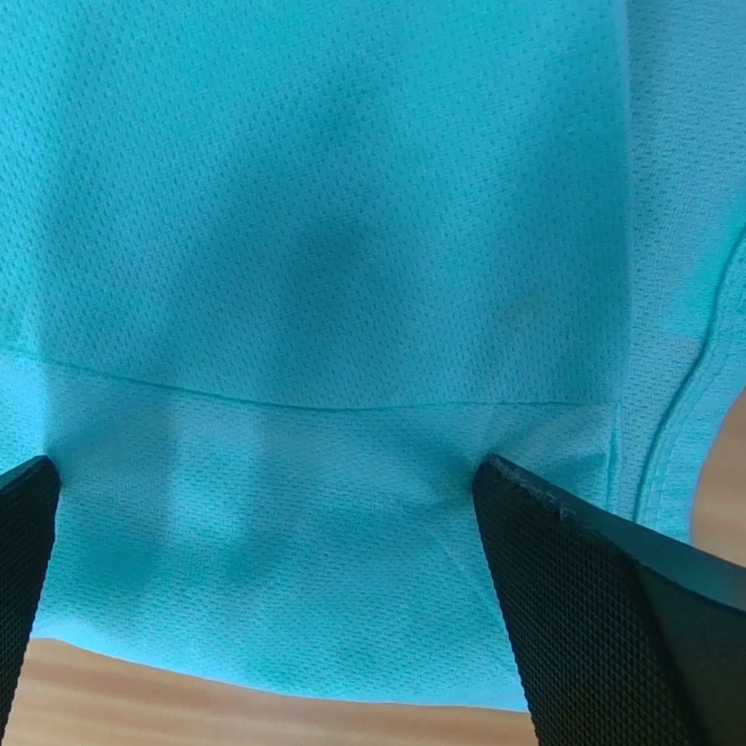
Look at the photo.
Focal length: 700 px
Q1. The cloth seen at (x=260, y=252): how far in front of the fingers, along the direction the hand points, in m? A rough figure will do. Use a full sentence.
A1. The gripper's remaining advance to be level with the cloth seen at (x=260, y=252) is 0.02 metres.

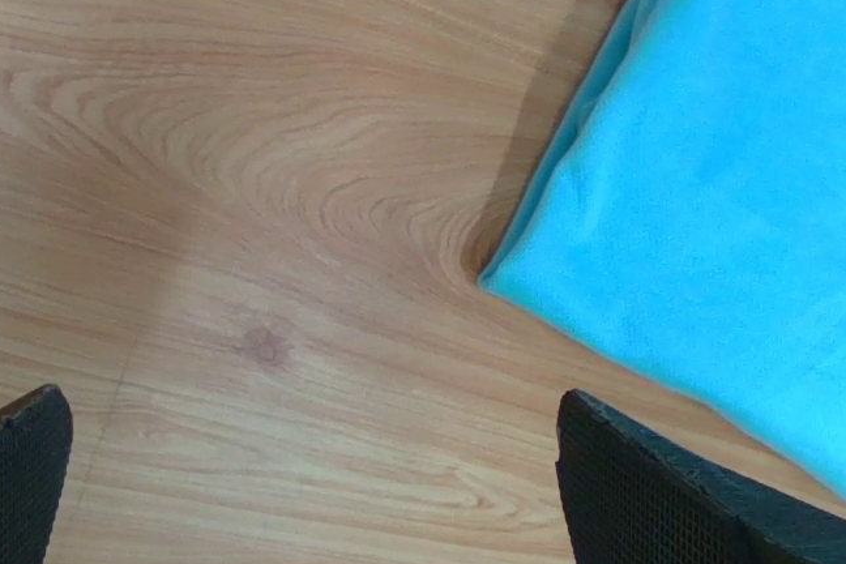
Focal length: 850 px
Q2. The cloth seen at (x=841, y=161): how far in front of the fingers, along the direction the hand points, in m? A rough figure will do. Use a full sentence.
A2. The gripper's remaining advance to be level with the cloth seen at (x=841, y=161) is 0.15 metres.

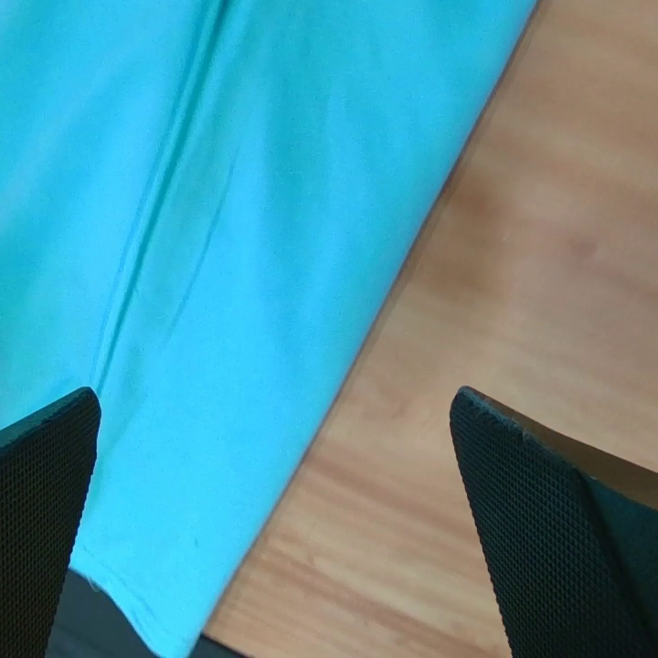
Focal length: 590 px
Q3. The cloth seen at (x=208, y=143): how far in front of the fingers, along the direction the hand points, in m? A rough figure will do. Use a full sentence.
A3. The gripper's remaining advance to be level with the cloth seen at (x=208, y=143) is 0.15 metres.

